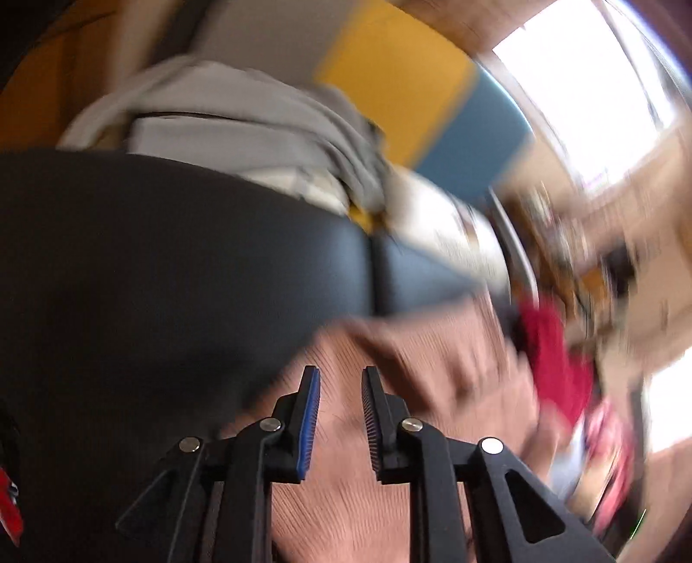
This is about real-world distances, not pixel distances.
distance the point at 232,162 and the point at 550,211
1.596 m
What is the true 3D distance from the point at 426,256 to the point at 299,154?
0.314 m
the point at 550,211 vs the point at 155,336, which is further away
the point at 550,211
Is the separation between the point at 426,256 and the camera under 0.49 m? Write 1 for yes and 0 for no.
1
